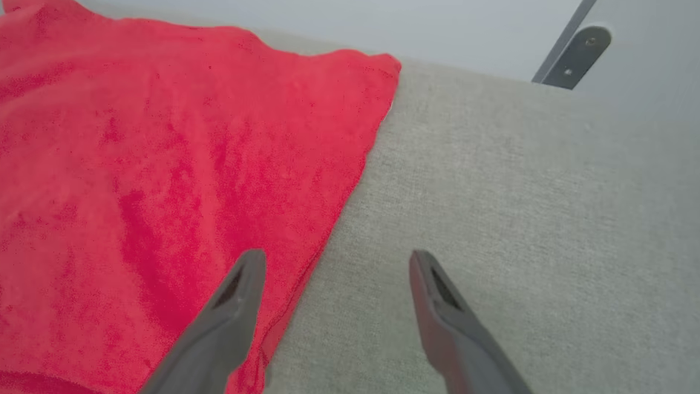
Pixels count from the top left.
### Which is farther out, the spot at 590,76 or the spot at 120,337? Reply in plain English.
The spot at 590,76 sits farther back.

### Which is farther out, the spot at 249,392 or the spot at 180,211? Reply in plain English.
The spot at 180,211 sits farther back.

### Which is farther out, the spot at 617,228 or the spot at 143,360? Reply in plain English.
The spot at 617,228 sits farther back.

### Quick one: depth of the spot at 675,254? A rough figure will do. Reply in plain English.
Estimated at 9 in.

